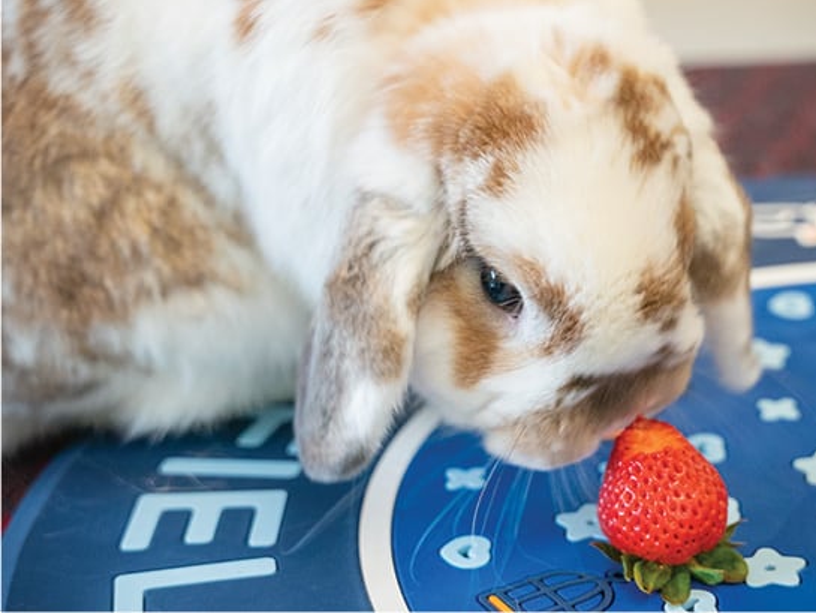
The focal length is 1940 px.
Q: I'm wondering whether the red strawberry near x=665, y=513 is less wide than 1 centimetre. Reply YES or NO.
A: NO
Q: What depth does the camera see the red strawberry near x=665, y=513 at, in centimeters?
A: 46.9
